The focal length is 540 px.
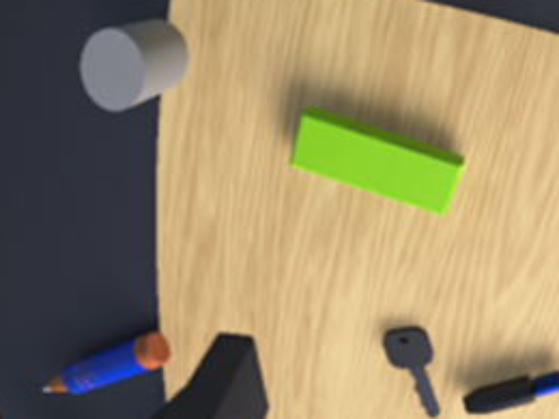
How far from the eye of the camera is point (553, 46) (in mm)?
146

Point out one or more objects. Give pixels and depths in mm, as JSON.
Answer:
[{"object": "cylinder", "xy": [134, 63], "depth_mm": 163}, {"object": "block", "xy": [375, 160], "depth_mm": 171}, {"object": "plug", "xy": [512, 392], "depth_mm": 192}, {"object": "key", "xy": [413, 362], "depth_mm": 207}, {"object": "marker", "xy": [112, 364], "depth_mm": 249}]

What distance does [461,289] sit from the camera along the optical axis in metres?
0.191

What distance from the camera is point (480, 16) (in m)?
0.151

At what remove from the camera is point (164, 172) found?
8.32 inches

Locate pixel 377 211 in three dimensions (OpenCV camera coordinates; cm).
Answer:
(3.4, 0.1, 18.9)

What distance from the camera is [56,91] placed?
216mm

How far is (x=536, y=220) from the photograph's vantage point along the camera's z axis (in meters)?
0.171

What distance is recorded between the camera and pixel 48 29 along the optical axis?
8.09 inches

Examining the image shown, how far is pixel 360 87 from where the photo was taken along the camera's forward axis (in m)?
0.173
